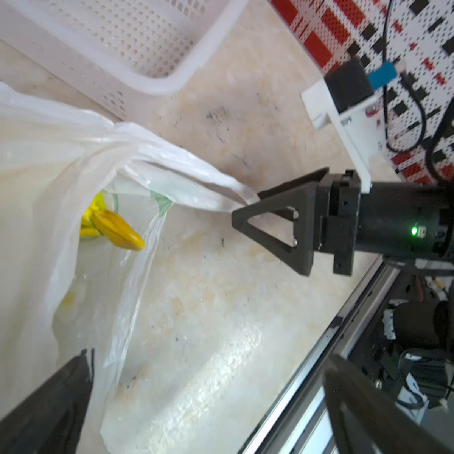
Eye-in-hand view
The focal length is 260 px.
Would the hand remain short of the white perforated plastic basket near 126,51 following a 20 cm forward move along its axis?
Yes.
In gripper terms, how much left/right and up/down until the tool tip points at the white perforated plastic basket near 126,51 (cm)?
Left: 10.3 cm, then up: 12.7 cm.
